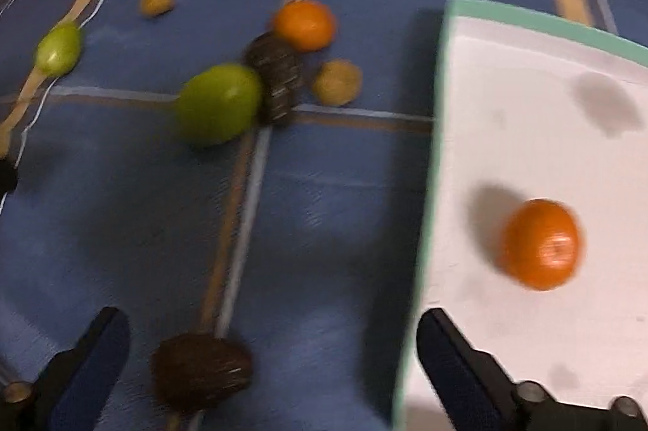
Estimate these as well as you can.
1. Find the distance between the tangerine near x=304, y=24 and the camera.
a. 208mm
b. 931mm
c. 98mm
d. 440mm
a. 208mm
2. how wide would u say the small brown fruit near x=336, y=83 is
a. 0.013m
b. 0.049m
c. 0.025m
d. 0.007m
c. 0.025m
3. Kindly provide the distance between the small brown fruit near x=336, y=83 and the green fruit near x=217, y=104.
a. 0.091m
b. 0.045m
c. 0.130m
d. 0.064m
d. 0.064m
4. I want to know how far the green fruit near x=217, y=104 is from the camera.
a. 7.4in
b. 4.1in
a. 7.4in
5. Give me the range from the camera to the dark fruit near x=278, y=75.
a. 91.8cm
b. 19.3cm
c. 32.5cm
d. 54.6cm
b. 19.3cm
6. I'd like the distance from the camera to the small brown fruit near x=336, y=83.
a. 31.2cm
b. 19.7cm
b. 19.7cm
